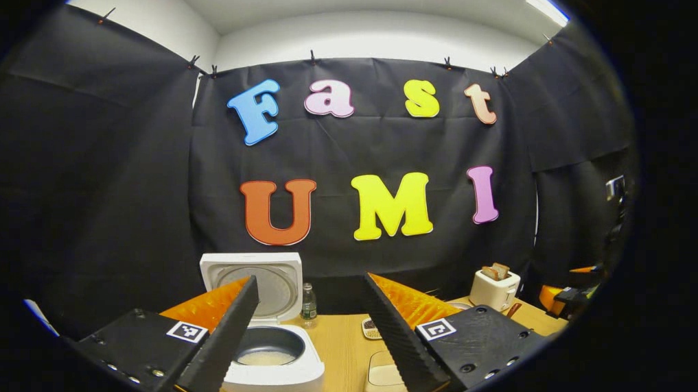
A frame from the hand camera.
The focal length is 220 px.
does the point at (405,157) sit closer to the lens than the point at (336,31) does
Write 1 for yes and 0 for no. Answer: 1
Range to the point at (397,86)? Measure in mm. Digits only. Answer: 918
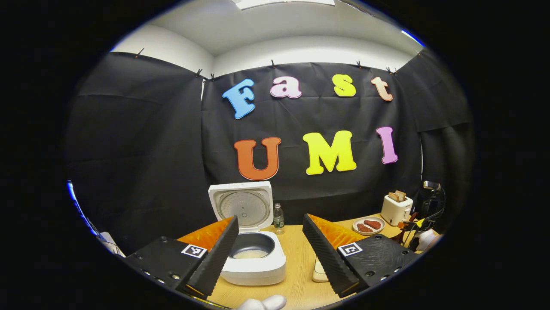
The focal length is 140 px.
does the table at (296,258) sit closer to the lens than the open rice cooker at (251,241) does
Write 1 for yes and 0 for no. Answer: 1
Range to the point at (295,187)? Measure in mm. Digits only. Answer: 816
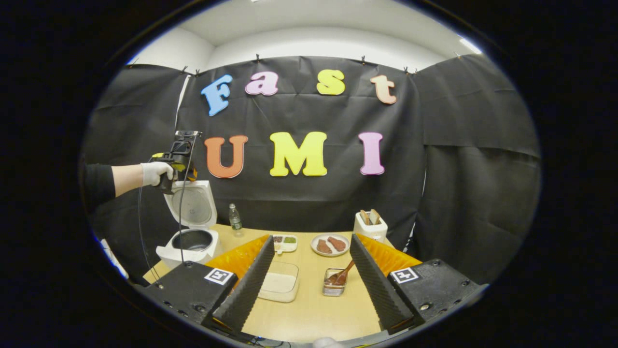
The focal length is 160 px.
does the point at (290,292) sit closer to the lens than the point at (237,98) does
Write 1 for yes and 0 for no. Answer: 1
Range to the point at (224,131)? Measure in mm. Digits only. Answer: 859
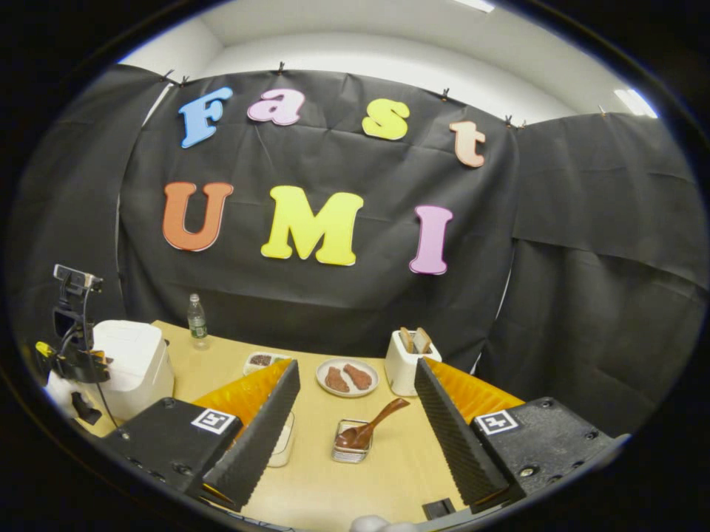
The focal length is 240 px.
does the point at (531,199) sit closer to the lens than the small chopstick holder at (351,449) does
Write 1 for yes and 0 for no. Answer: 0
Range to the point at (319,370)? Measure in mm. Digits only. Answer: 689
